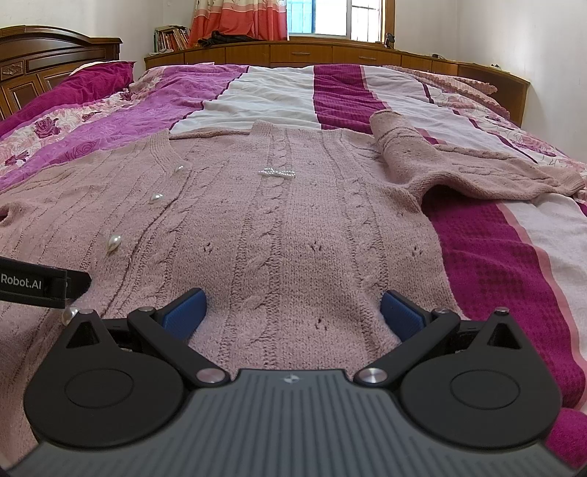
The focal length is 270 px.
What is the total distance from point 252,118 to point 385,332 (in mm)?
434

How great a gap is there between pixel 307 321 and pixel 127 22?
2.698 m

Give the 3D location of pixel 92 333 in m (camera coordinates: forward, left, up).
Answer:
(0.066, 0.064, -0.034)

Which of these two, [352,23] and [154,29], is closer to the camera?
[154,29]

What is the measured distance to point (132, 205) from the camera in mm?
217

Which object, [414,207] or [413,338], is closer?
[413,338]

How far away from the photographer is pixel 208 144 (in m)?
0.357

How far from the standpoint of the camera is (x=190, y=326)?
11.2cm

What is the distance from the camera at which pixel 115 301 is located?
0.426 feet

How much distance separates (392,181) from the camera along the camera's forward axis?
0.253 metres

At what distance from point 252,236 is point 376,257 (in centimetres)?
7.8

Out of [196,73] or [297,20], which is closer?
[196,73]

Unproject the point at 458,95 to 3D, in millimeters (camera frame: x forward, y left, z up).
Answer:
(769, -593, 476)

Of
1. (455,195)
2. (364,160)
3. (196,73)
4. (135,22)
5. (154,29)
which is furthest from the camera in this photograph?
(154,29)

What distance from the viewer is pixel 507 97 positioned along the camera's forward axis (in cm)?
148.4

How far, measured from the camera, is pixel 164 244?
165mm

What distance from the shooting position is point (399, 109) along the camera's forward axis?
587mm

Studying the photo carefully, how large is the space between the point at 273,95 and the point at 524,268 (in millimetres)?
695

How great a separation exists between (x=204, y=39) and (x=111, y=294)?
101.77 inches

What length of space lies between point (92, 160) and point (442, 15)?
3.365 meters

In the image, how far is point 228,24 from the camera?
1.943 metres

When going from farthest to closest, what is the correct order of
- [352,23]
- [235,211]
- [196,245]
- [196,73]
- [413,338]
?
[352,23] → [196,73] → [235,211] → [196,245] → [413,338]

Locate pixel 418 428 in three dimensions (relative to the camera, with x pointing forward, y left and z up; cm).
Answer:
(3.7, -2.4, -3.7)
